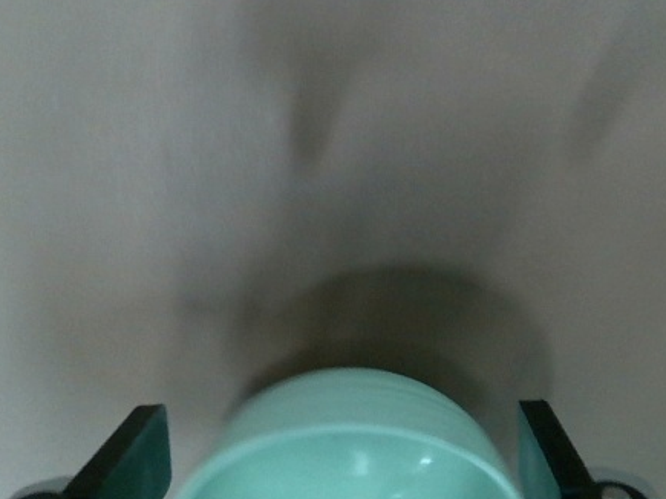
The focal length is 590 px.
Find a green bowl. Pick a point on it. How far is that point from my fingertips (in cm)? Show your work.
Where the fingertips would meet: pixel (345, 409), depth ≈ 16.4 cm
Green bowl: pixel (314, 498), depth ≈ 23.8 cm
Ahead = object depth - fingertip depth = 23.8 - 16.4 = 7.4 cm
Right of the fingertips ≈ -1.8 cm
Down from the fingertips ≈ 6.3 cm
Distance = √(ahead² + right² + down²) = √(7.4² + (-1.8)² + 6.3²) = 9.9 cm
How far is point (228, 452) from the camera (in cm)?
18.3
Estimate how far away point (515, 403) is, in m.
0.252
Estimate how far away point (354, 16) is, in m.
0.181
